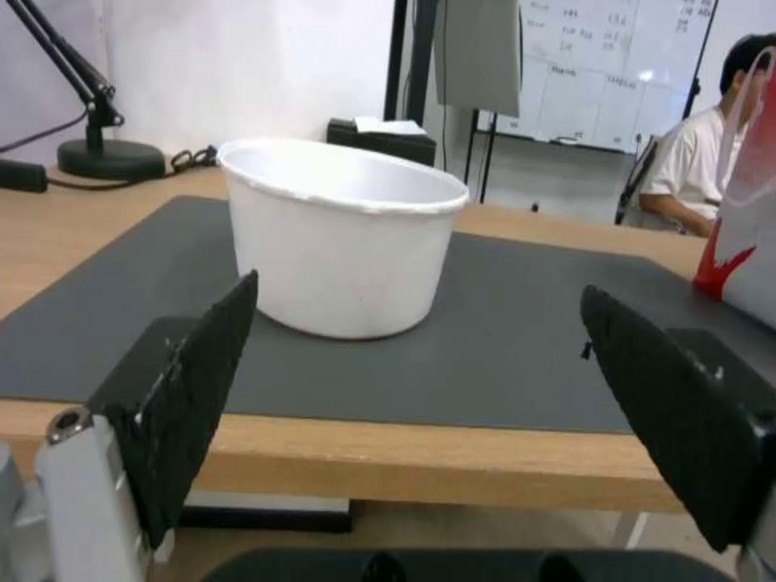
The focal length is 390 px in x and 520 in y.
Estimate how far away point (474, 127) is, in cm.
274.0
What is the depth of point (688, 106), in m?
2.850
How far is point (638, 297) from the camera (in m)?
0.534
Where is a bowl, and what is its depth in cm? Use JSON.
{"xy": [339, 238], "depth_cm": 28.8}
